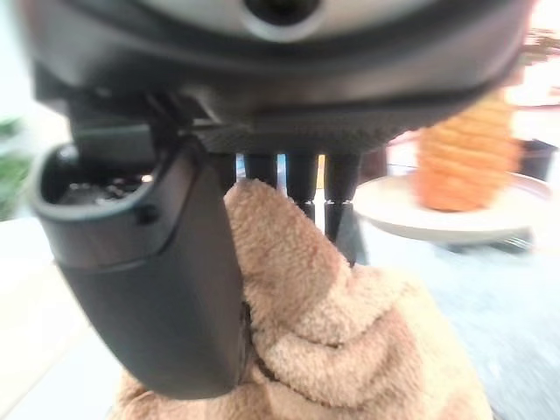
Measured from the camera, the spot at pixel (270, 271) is 7.9 centimeters away.
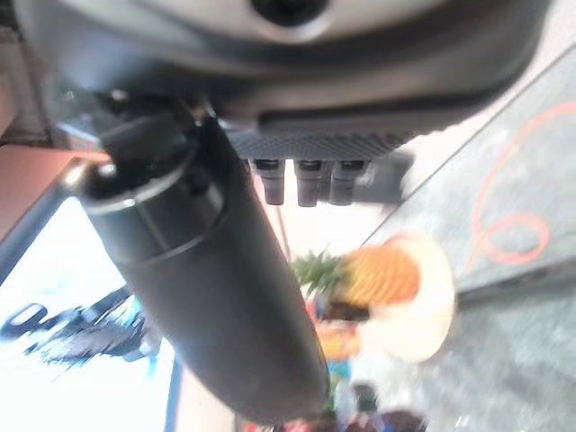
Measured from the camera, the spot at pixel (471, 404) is 35.6 centimeters away.
